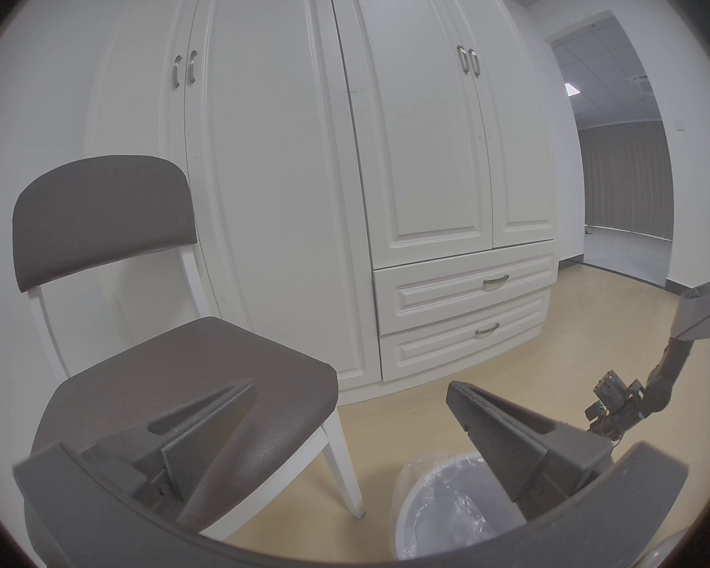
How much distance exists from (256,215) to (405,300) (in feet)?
1.381

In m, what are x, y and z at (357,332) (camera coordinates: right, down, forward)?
(0.006, 0.131, 0.565)

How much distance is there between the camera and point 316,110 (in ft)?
1.277

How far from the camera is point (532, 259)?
2.031 ft

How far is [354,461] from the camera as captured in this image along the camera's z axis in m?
0.456

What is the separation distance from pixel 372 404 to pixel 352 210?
0.600 metres

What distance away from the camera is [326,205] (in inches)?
18.03

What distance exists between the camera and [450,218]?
1.737ft

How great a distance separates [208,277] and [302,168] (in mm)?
339

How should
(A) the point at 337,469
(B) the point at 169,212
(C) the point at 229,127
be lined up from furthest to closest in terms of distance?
(C) the point at 229,127 > (B) the point at 169,212 > (A) the point at 337,469

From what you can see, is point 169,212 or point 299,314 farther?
point 299,314

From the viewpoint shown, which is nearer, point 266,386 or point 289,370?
point 266,386

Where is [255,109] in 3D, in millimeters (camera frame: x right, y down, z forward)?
(-222, -395, 359)

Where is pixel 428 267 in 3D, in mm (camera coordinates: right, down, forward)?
(194, -44, 539)

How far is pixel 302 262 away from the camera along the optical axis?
48.4 centimetres

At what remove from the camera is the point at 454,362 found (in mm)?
692

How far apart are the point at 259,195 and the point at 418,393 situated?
2.468 feet

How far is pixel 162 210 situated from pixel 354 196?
40.9 centimetres

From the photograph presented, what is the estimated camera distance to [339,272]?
509mm

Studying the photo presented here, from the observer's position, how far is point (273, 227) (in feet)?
1.469

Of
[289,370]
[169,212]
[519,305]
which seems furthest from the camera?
[519,305]

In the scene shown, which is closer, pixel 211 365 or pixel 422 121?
pixel 211 365

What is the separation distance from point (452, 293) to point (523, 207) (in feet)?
1.317
